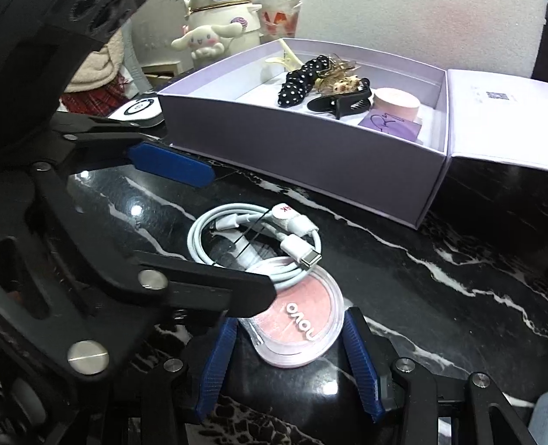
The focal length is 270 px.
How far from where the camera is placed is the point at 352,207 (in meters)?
0.170

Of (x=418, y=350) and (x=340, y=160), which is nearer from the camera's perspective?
(x=418, y=350)

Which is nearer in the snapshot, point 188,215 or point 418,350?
point 418,350

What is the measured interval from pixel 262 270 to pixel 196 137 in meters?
0.136

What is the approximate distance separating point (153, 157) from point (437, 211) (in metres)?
0.186

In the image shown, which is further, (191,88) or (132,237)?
(191,88)

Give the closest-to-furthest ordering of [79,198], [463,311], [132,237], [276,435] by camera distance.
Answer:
1. [276,435]
2. [463,311]
3. [132,237]
4. [79,198]

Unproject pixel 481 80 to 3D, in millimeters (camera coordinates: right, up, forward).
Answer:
(199, 146, 175)

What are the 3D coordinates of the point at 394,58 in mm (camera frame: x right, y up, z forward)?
(141, 203, 256)

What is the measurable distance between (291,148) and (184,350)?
13.0 cm

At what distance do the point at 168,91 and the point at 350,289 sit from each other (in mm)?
214

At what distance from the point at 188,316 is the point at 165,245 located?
105 mm

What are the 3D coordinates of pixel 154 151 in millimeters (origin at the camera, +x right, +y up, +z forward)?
(-66, 40, 134)

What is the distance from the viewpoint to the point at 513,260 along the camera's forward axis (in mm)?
130

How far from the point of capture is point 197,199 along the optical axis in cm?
18.6

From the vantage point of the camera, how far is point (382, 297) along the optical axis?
128mm

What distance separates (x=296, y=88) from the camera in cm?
25.4

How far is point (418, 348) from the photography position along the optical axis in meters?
0.107

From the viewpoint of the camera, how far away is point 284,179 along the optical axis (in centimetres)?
18.9

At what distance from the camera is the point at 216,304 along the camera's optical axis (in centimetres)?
7.4

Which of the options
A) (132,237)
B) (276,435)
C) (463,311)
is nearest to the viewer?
(276,435)

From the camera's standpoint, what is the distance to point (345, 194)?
0.557 feet

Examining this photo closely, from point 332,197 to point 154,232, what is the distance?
0.402ft
